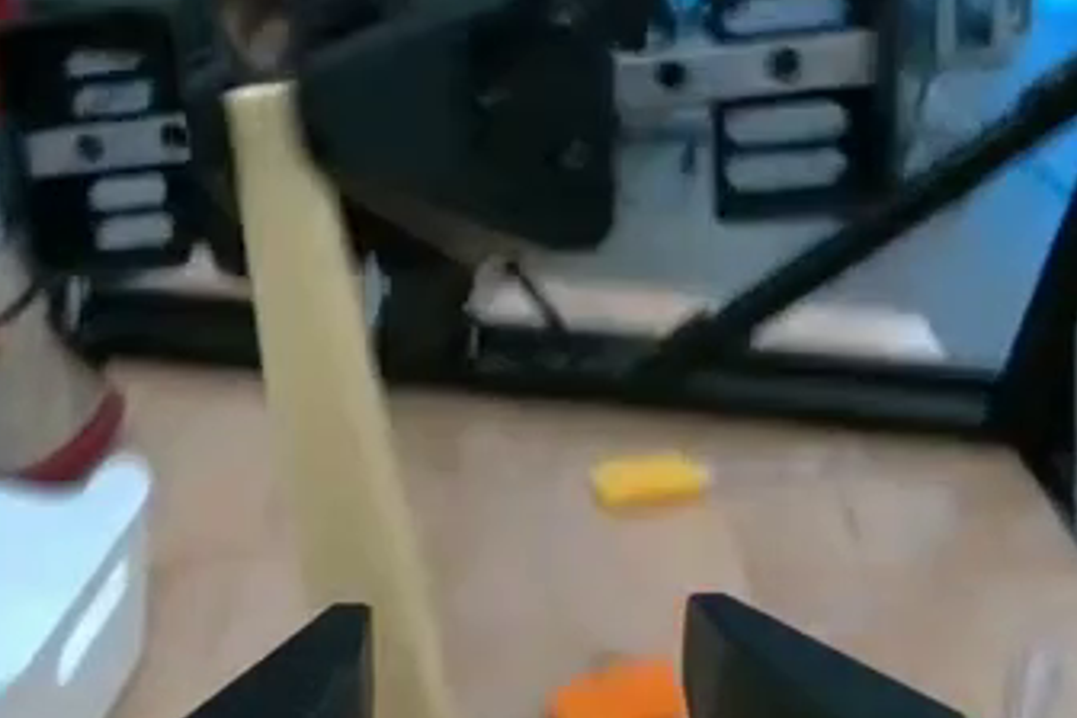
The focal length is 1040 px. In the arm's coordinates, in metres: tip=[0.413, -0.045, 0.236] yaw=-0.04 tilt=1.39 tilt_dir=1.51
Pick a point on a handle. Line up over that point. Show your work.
Handle: at (331, 395)
Spot straight below the gripper: below the image
Error right in the image ≈ -0.023 m
Error up in the image ≈ 0.046 m
Image right, in the arm's axes = (cos(yaw), sin(yaw)) = (cos(-0.04), sin(-0.04)) = (0.999, -0.040)
Image up, in the arm's axes = (-sin(yaw), cos(yaw)) = (0.040, 0.999)
Move = error right · image right + error up · image up = -0.023 · (0.999, -0.040) + 0.046 · (0.040, 0.999) = (-0.021, 0.047) m
Goal = tip + move = (0.413, -0.045) + (-0.021, 0.047) = (0.392, 0.002) m
Distance to move = √((-0.021)² + 0.047²) = 0.051 m
Already lined up (within 0.02 m)? 0.051 ≥ 0.02, so no
